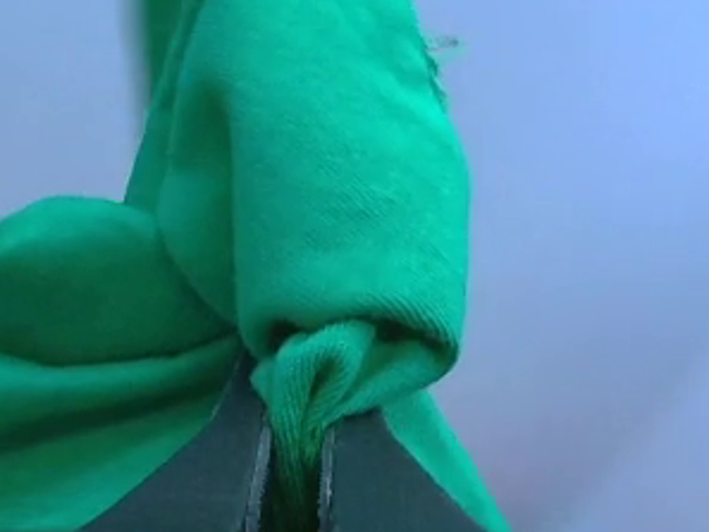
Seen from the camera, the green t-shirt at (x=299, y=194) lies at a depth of 0.122 meters.
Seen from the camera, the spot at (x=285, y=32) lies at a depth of 0.133 meters.
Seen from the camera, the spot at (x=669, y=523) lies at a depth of 1.045 meters.
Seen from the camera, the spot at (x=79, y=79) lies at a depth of 0.595 meters.
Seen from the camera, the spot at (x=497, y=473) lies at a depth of 1.102 meters.
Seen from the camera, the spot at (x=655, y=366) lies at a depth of 1.090 meters.
